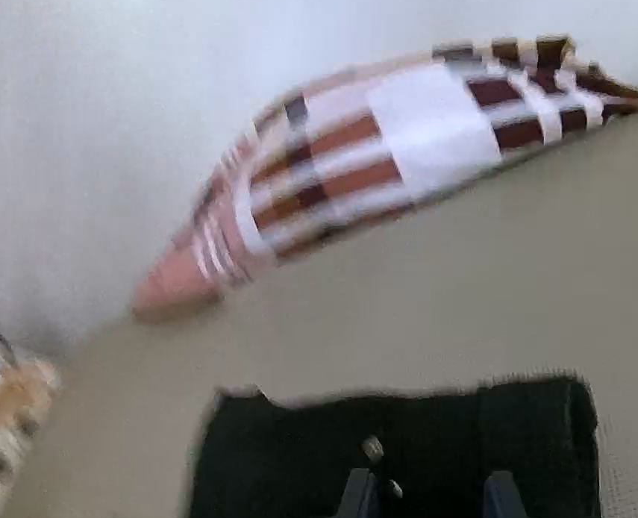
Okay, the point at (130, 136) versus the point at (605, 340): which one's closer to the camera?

The point at (605, 340).

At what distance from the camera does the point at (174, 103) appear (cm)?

67.3 centimetres.

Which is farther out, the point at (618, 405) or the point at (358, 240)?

The point at (358, 240).

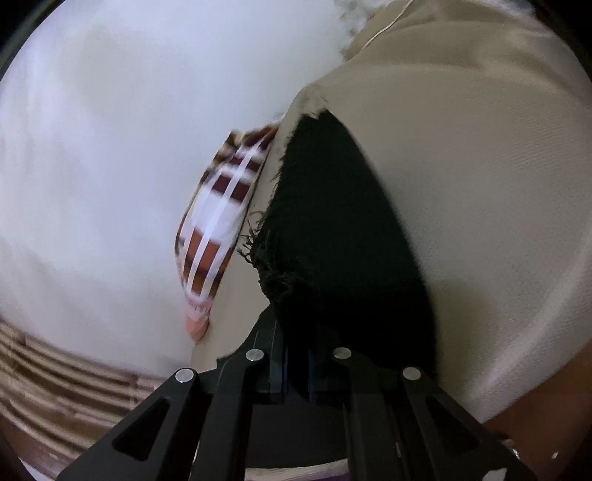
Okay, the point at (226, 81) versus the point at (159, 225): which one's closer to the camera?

The point at (226, 81).

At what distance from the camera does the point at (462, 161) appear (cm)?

11.2 centimetres.

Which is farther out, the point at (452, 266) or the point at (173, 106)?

The point at (173, 106).

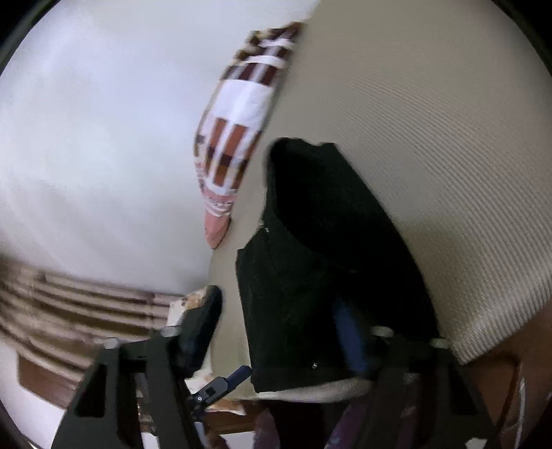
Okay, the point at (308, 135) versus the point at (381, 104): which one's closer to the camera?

The point at (381, 104).

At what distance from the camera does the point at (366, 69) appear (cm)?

15.6 centimetres.

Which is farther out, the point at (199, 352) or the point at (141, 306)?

The point at (141, 306).

